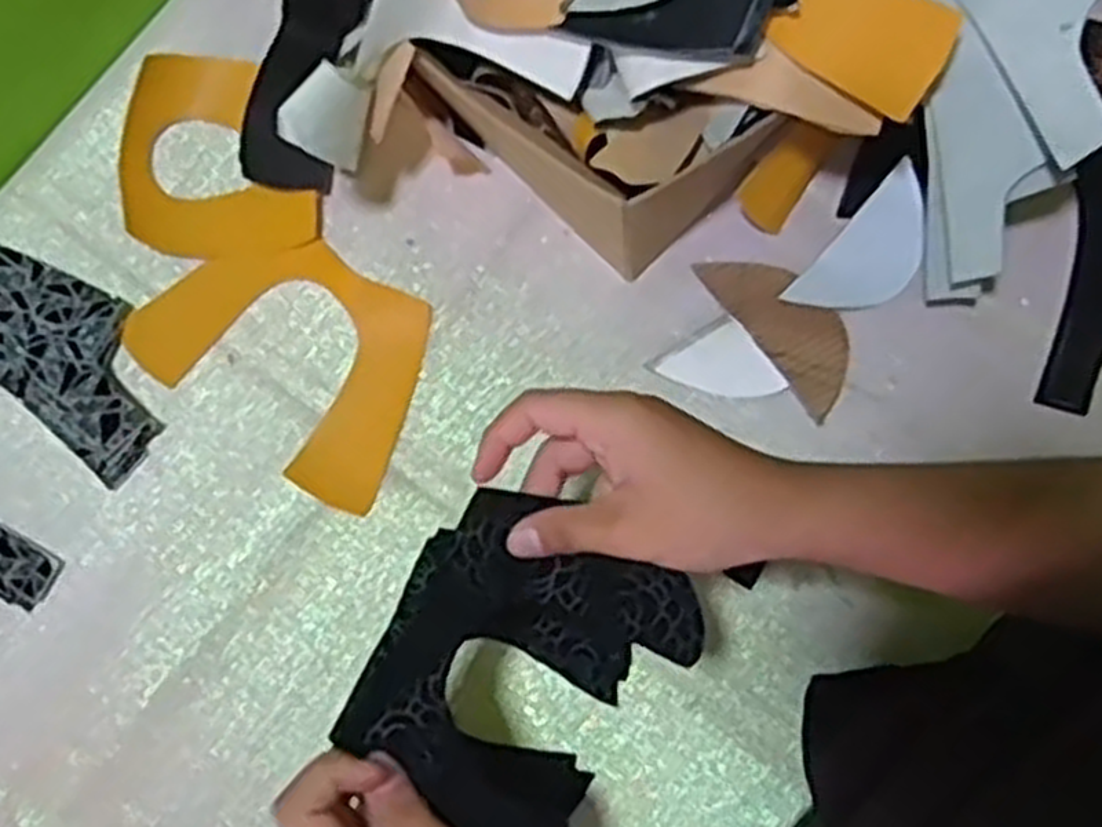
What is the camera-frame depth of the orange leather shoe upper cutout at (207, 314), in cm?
60.7
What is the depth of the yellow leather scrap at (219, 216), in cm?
62.9
